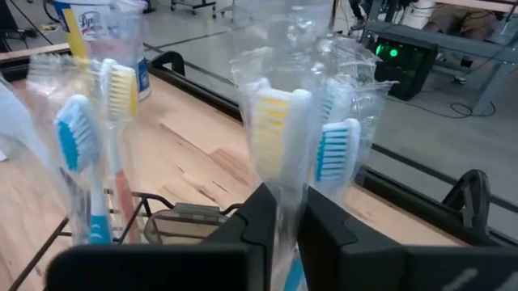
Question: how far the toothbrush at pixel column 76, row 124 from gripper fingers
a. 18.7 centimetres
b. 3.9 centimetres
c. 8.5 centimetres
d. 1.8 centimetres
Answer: c

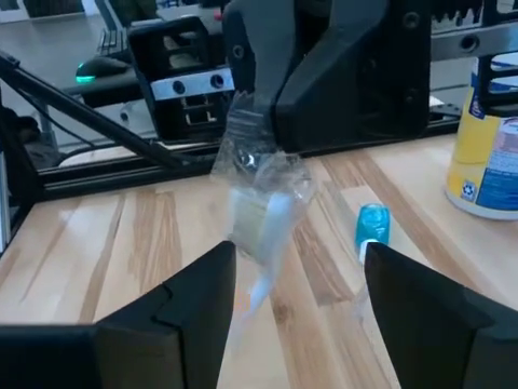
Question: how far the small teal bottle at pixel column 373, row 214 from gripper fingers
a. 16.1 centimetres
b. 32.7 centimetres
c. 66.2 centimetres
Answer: b

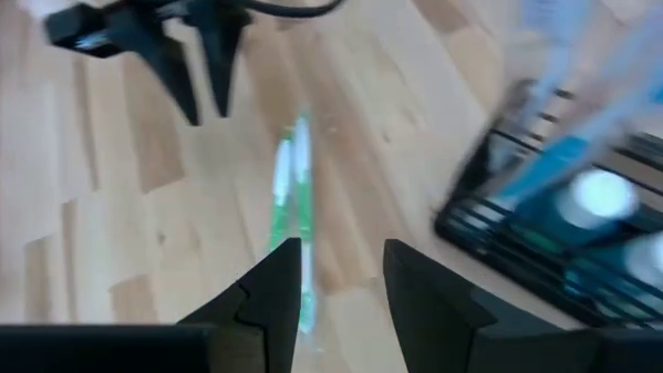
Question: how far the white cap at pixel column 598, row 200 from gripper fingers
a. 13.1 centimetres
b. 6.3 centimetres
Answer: a

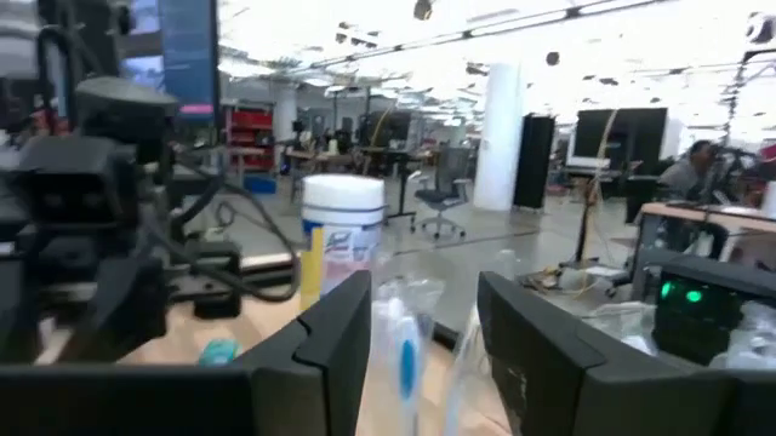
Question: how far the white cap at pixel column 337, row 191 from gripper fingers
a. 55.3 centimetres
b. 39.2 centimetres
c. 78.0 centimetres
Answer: b

